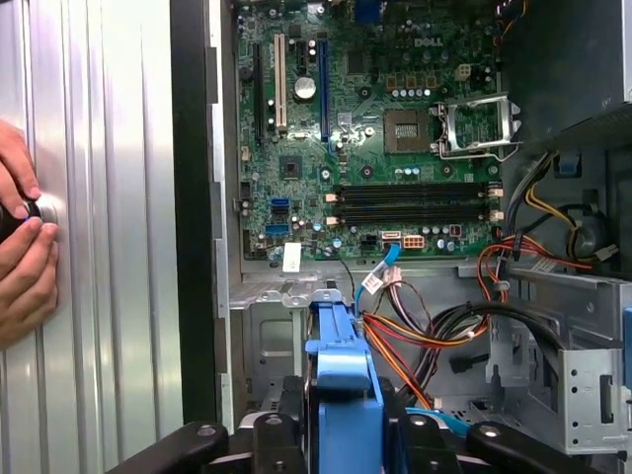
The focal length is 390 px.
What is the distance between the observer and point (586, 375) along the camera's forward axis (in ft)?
0.734

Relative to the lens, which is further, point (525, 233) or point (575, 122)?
point (525, 233)

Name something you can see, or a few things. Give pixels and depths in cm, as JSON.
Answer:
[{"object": "motherboard", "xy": [375, 127], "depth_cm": 36.9}]

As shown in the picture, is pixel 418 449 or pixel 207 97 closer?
pixel 418 449

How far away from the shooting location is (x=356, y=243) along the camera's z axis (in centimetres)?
37.0

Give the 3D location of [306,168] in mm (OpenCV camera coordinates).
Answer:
(-9, -70, 370)

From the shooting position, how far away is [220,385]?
22.1cm

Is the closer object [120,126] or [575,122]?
[575,122]

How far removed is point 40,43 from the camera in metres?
0.390

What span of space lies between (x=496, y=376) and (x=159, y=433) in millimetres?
329

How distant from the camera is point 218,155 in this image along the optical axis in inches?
8.67

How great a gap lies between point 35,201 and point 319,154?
0.282 metres

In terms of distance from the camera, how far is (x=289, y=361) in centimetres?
38.6

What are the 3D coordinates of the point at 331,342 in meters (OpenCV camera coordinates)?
(0.006, 0.039, 0.151)

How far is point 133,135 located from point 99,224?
9.6cm

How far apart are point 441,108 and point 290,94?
142 millimetres

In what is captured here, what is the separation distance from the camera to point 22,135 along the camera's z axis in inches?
15.33

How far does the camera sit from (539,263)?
1.071ft
